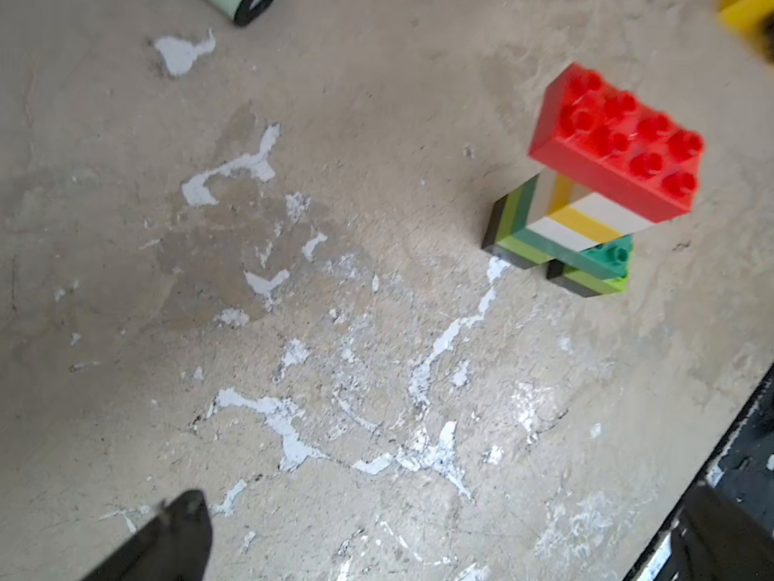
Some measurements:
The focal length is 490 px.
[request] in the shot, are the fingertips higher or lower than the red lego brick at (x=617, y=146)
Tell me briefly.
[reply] In the shot, the fingertips appear lower than the red lego brick at (x=617, y=146).
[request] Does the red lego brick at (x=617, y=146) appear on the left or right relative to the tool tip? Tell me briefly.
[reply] Easy: right.
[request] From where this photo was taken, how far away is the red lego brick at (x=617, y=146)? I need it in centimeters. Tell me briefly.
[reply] Around 17.6 centimeters.
